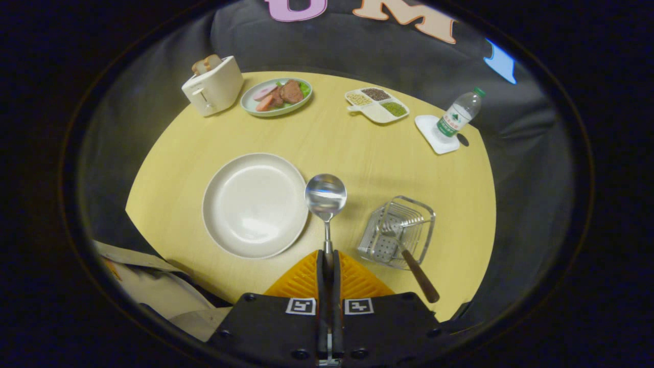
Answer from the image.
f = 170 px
What's the distance to the point at x=233, y=171 from the camera position (inches)? Answer: 12.3 inches.
If I'm looking through this camera, how far away is the round yellow table near x=357, y=153 (inches)? Answer: 14.0 inches.
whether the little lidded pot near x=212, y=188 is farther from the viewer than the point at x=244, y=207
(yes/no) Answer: Can't see any little lidded pot.
Please verify whether the lens is less than 9.9 inches from the metal spoon near x=326, y=197. (yes/no) Answer: Yes.
At which pixel can you see the white coaster, and how far away, in inches? Answer: x=428, y=134, 15.1 inches
